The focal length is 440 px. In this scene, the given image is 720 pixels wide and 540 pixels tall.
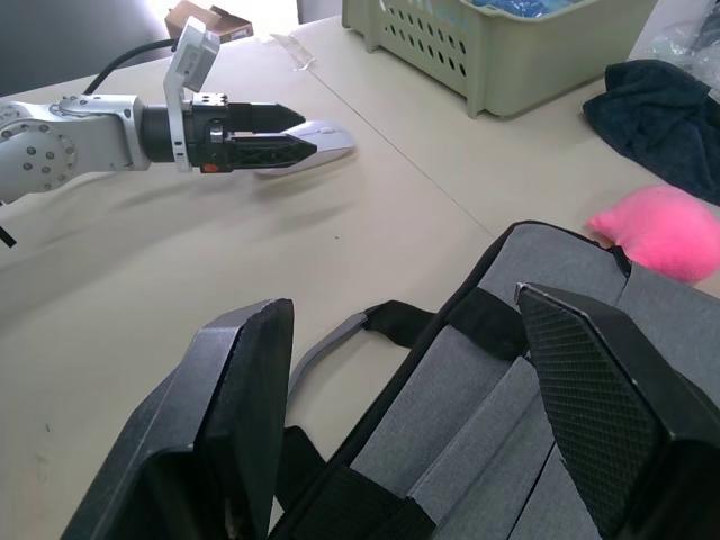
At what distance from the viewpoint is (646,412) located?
0.194 ft

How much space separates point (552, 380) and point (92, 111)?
37.4 centimetres

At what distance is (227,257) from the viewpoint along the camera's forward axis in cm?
36.9

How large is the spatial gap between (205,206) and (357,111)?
0.217 meters

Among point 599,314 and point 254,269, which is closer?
point 599,314

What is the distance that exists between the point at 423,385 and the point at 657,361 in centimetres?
17.9

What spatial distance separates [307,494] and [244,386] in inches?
6.76

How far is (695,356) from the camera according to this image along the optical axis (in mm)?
256

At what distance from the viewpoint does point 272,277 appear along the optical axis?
0.354 meters

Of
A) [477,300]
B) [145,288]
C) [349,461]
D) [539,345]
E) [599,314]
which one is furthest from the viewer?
[145,288]

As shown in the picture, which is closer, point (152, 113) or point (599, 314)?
point (599, 314)

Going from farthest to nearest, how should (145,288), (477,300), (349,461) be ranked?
1. (145,288)
2. (477,300)
3. (349,461)

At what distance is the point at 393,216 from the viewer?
0.402 m

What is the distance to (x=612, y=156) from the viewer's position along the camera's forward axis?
18.66 inches

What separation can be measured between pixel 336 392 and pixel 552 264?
0.169 metres

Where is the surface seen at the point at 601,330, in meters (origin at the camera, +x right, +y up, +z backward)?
(0.040, -0.010, -0.072)

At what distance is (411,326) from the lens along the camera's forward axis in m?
0.313

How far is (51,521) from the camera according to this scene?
245 mm

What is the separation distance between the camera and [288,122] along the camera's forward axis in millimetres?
431

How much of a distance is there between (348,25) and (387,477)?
63.8 centimetres

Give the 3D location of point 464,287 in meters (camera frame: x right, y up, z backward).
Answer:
(0.070, -0.013, -0.288)

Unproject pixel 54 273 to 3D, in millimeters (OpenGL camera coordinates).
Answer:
(-244, -5, -356)

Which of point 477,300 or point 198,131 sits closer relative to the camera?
point 477,300
